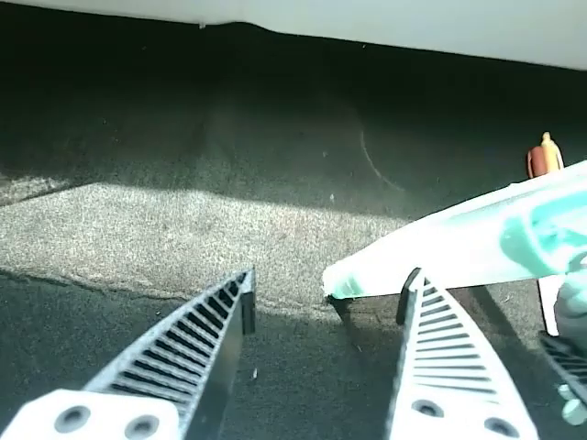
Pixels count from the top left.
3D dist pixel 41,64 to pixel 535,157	45.5cm
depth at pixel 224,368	10.4cm
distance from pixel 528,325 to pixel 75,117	41.8cm
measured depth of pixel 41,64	38.8cm
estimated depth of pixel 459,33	39.8cm
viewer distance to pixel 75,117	37.2cm
